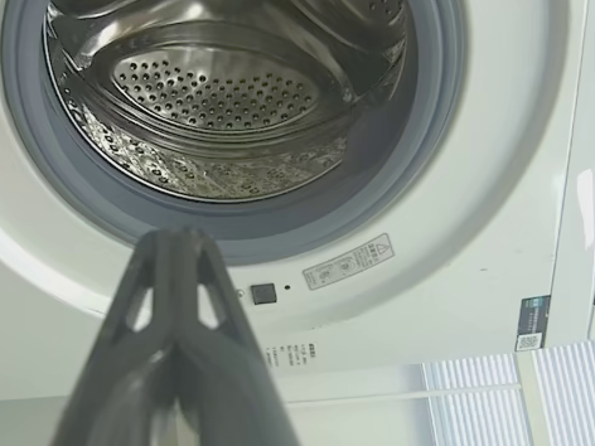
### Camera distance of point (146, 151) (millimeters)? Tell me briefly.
The distance from the camera to point (146, 151) is 515 mm.

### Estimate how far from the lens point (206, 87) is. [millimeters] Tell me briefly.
The camera sees point (206, 87) at a depth of 490 mm.

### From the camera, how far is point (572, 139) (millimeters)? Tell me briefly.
Relative to the camera, point (572, 139) sits at a depth of 492 mm.

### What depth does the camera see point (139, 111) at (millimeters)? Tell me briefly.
Point (139, 111) appears at a camera distance of 495 mm.

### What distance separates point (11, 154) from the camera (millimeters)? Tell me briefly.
In this image, the depth of point (11, 154) is roughly 481 mm.

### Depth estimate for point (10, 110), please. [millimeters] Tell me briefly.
The range from the camera to point (10, 110) is 460 mm.

